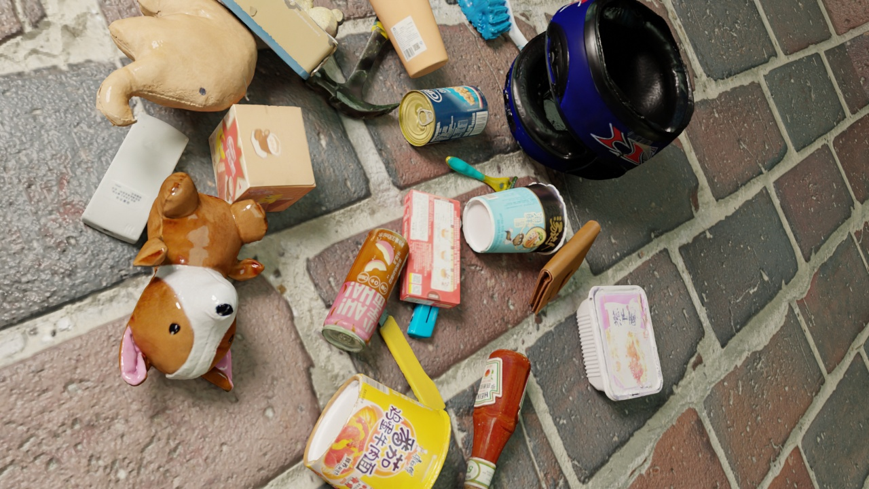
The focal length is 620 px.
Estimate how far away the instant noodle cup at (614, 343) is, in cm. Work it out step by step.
Edges: (605, 285), (627, 399)
Physical span ≈ 18.3 cm
Apparent span = √((627 − 605)² + (399 − 285)²) = 116 px
Depth = focal length × physical span / apparent span = 620 × 18.3 / 116 = 97.8 cm
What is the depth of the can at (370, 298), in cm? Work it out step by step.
Edges: (396, 232), (338, 348)
Physical span ≈ 15.5 cm
Apparent span = √((396 − 338)² + (348 − 232)²) = 130 px
Depth = focal length × physical span / apparent span = 620 × 15.5 / 130 = 73.9 cm
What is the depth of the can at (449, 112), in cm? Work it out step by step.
Edges: (398, 122), (487, 104)
Physical span ≈ 12.8 cm
Apparent span = √((487 − 398)² + (122 − 104)²) = 91 px
Depth = focal length × physical span / apparent span = 620 × 12.8 / 91 = 87.2 cm
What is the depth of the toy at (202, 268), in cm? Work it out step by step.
Edges: (187, 174), (133, 386)
Physical span ≈ 21.3 cm
Apparent span = √((187 − 133)² + (386 − 174)²) = 219 px
Depth = focal length × physical span / apparent span = 620 × 21.3 / 219 = 60.3 cm
